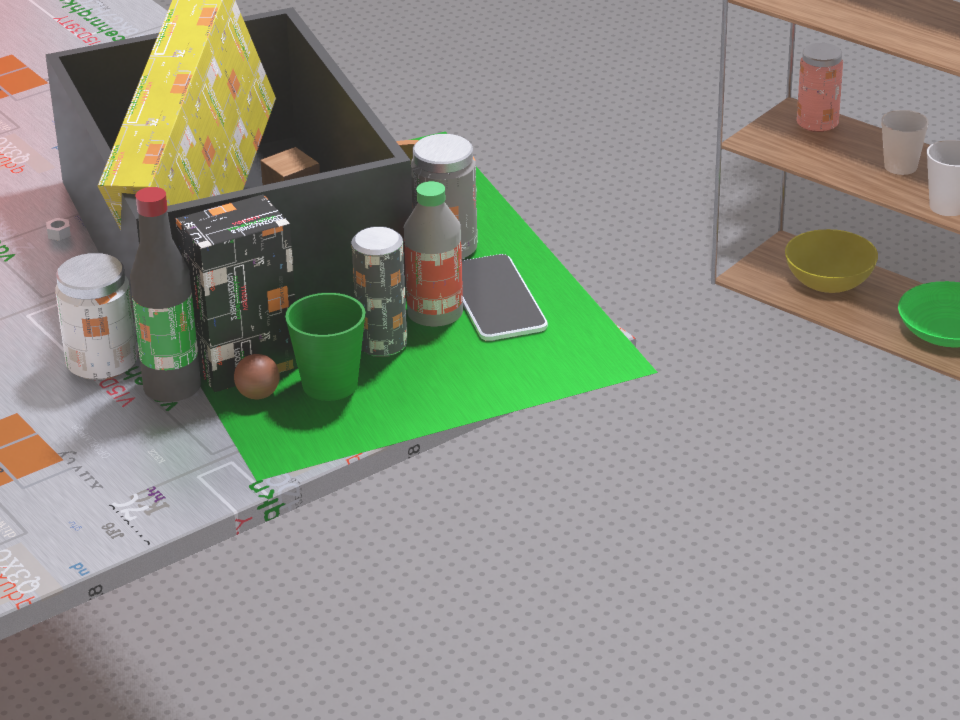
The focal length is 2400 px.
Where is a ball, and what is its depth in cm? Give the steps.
Pixel: (256, 376)
Opposite edges: (234, 376), (279, 376)
Size in the image = 279 − 234 = 45 px
Real size ≈ 4.6 cm
Depth = focal length × real size / size in the image = 2400 × 4.6 / 45 = 245.3 cm
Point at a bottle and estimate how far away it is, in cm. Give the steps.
Pixel: (433, 259)
Opposite edges: (430, 182), (435, 325)
Size in the image = √((435 − 430)² + (325 − 182)²) = 143 px
Real size ≈ 16.0 cm
Depth = focal length × real size / size in the image = 2400 × 16.0 / 143 = 268.5 cm
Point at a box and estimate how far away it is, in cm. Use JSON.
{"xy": [192, 109], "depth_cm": 257.4}
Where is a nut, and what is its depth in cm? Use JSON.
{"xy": [58, 229], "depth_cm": 274.8}
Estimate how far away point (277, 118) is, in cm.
291.4
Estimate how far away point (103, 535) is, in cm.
230.5
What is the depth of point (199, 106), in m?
2.591
